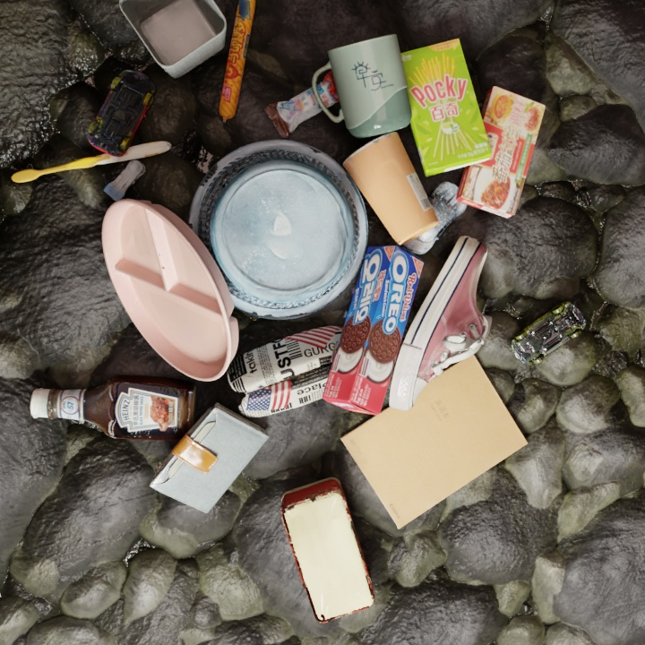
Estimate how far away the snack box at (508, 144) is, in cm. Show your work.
Edge pixels: (519, 94), (483, 210)
Real size ≈ 15.5 cm
Size in the image = √((519 - 483)² + (210 - 94)²) = 121 px
Focal length ≈ 820 px
Distance = focal length · real size / size in the image = 820 · 15.5 / 121 = 105.0 cm
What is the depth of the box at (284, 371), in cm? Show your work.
Edge pixels: (227, 376), (340, 339)
Real size ≈ 15.2 cm
Size in the image = √((340 - 227)² + (376 - 339)²) = 119 px
Distance = focal length · real size / size in the image = 820 · 15.2 / 119 = 104.7 cm
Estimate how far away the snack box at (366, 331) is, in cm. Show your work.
Edge pixels: (398, 246), (349, 411)
Real size ≈ 21.2 cm
Size in the image = √((398 - 349)² + (411 - 246)²) = 172 px
Distance = focal length · real size / size in the image = 820 · 21.2 / 172 = 101.1 cm
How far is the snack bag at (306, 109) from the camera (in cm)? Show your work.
Edge pixels: (273, 124), (336, 88)
Real size ≈ 8.9 cm
Size in the image = √((336 - 273)² + (124 - 88)²) = 73 px
Distance = focal length · real size / size in the image = 820 · 8.9 / 73 = 100.0 cm
